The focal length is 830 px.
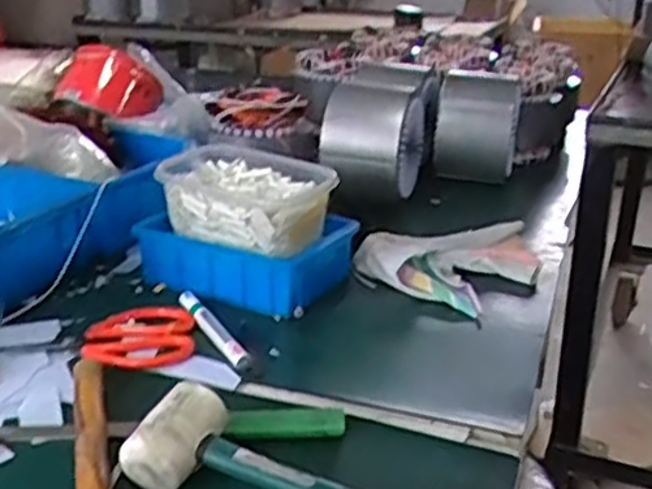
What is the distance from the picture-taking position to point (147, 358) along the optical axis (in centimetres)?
70.1

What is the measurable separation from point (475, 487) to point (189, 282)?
14.09 inches

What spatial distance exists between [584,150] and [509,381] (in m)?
0.554

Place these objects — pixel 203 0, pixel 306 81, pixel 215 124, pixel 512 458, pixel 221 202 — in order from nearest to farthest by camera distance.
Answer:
pixel 512 458
pixel 221 202
pixel 215 124
pixel 306 81
pixel 203 0

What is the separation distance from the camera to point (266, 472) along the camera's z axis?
1.772 feet

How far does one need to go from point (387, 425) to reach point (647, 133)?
804mm

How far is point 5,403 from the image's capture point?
2.141 ft

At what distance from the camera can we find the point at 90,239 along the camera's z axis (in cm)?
88.9

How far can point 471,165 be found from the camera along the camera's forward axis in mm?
1152

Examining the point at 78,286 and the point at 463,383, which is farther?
the point at 78,286

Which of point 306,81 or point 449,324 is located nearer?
point 449,324

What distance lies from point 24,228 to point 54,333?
0.103 metres

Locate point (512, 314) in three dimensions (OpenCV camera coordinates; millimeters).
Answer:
(183, 68, 804)

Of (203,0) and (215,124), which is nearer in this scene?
(215,124)

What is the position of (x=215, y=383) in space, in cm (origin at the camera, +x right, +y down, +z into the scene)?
(-9.0, 11.2, 67.4)

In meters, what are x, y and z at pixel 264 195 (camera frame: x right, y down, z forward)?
(-0.059, -0.047, 0.797)

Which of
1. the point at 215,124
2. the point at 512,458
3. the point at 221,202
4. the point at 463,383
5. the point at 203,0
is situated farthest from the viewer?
the point at 203,0

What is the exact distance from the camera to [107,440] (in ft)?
1.985

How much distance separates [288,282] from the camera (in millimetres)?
761

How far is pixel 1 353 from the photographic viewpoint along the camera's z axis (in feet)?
2.339

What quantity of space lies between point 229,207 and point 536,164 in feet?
1.739

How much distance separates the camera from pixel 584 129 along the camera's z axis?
1.186 meters

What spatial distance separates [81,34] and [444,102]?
1.289 meters
